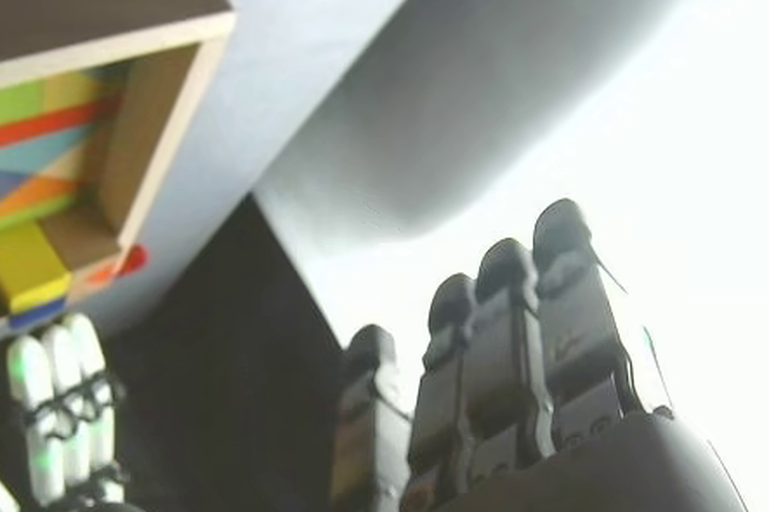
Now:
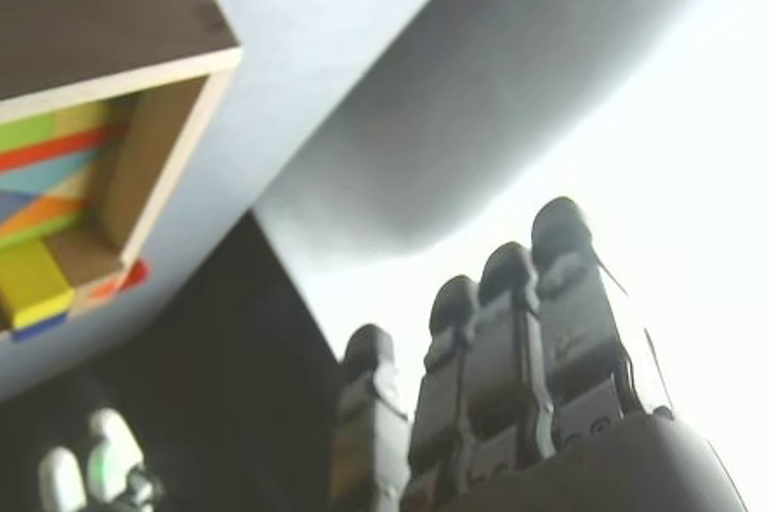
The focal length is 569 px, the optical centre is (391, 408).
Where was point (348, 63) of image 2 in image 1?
[347, 37]
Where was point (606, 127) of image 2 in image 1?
[613, 104]
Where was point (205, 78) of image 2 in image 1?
[197, 46]
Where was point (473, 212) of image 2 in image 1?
[476, 193]
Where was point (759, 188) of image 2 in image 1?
out of view
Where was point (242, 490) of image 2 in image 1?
[245, 478]
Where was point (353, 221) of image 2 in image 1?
[354, 204]
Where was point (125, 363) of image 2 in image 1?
[127, 351]
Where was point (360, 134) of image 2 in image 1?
[361, 114]
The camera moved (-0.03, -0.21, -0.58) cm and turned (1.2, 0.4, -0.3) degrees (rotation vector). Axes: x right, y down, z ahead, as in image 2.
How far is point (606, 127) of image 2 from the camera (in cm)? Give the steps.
Match in image 1: (613, 104)
Lens distortion: small
With the camera's turn undone = (613, 104) rotated by (-1.2, -0.4, 0.3) degrees = (608, 121)
Shift in y = 121 - 127 = -6 px, too small to triangulate
Depth: about 41.2 cm
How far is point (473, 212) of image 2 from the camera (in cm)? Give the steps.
Match in image 1: (476, 193)
Lens distortion: small
With the camera's turn undone = (476, 193) rotated by (-1.2, -0.4, 0.3) degrees = (472, 207)
Shift in y = 207 - 212 = -5 px, too small to triangulate
Depth: about 49.7 cm
